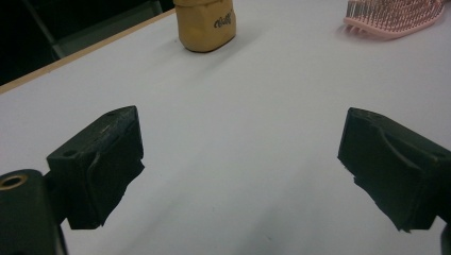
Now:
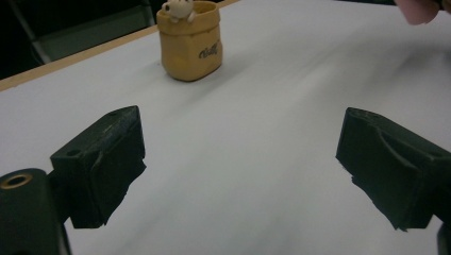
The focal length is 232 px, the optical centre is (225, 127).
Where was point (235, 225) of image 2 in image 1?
[261, 161]
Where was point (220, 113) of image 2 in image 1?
[238, 75]
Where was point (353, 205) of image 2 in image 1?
hidden
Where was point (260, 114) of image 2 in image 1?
[276, 72]
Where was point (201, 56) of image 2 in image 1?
[216, 26]
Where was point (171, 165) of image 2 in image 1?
[197, 119]
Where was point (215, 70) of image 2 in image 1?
[230, 41]
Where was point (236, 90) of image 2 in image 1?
[252, 55]
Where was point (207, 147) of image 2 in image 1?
[229, 103]
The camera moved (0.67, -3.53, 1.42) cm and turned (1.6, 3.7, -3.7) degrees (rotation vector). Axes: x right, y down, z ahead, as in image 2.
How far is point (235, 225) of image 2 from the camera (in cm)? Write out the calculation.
Same point in image 1: (261, 161)
Lens distortion: small
Corrected for the turn = (261, 161) rotated by (-1.6, -3.7, 3.7) degrees = (243, 169)
Parallax in y = 169 − 225 = -56 px
Pixels from centre = 169 − 127 = 42 px
Depth = (focal length × move down − pixels from centre × move ahead) / parallax = (232 × (-3.53) − 42 × 1.42) / (-56) = (-818.96 − 59.64) / (-56) = -878.6 / (-56) = 15.7 cm
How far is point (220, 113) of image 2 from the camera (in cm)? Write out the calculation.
Same point in image 1: (238, 75)
Lens distortion: small
Corrected for the turn = (238, 75) rotated by (-1.6, -3.7, 3.7) degrees = (226, 82)
Parallax in y = 82 − 113 = -31 px
Pixels from centre = 82 − 127 = -45 px
Depth = (focal length × move down − pixels from centre × move ahead) / parallax = (232 × (-3.53) − (-45) × 1.42) / (-31) = (-818.96 − (-63.9)) / (-31) = -755.06 / (-31) = 24.4 cm
